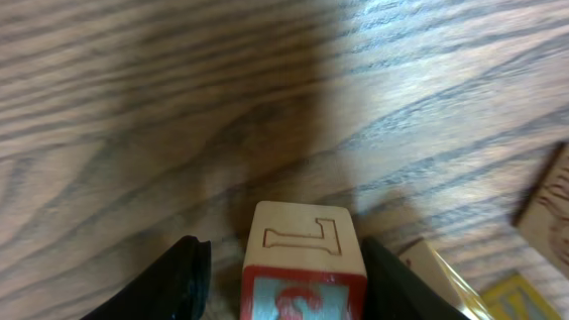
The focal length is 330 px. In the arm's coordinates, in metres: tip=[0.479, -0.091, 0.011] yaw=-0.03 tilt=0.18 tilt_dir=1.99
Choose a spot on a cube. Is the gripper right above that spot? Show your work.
Cube: at (305, 274)
Spot straight below the gripper: (268, 254)
Offset right in the image ≈ 0.011 m
Offset up in the image ≈ 0.007 m (measured parallel to the ground, though from here the point appears below the landing spot)
Image right, in the arm's axes = (cos(yaw), sin(yaw)) = (cos(-0.03), sin(-0.03)) = (1.000, -0.030)
Image up, in the arm's axes = (-sin(yaw), cos(yaw)) = (0.030, 1.000)
Move = offset right · image right + offset up · image up = 0.011 · (1.000, -0.030) + 0.007 · (0.030, 1.000) = (0.011, 0.007) m
New position = tip + move = (0.479, -0.091) + (0.011, 0.007) = (0.490, -0.084) m
Length of the move = √(0.011² + 0.007²) = 0.013 m
Lined up (within 0.02 m)? 0.013 < 0.02, so yes
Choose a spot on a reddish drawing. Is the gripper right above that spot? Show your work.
Reddish drawing: at (325, 242)
Spot straight below the gripper: (268, 254)
Offset right in the image ≈ 0.016 m
Offset up in the image ≈ 0.009 m
Image right, in the arm's axes = (cos(yaw), sin(yaw)) = (cos(-0.03), sin(-0.03)) = (1.000, -0.030)
Image up, in the arm's axes = (-sin(yaw), cos(yaw)) = (0.030, 1.000)
Move = offset right · image right + offset up · image up = 0.016 · (1.000, -0.030) + 0.009 · (0.030, 1.000) = (0.016, 0.009) m
New position = tip + move = (0.479, -0.091) + (0.016, 0.009) = (0.495, -0.082) m
Length of the move = √(0.016² + 0.009²) = 0.018 m
Lined up (within 0.02 m)? 0.018 < 0.02, so yes
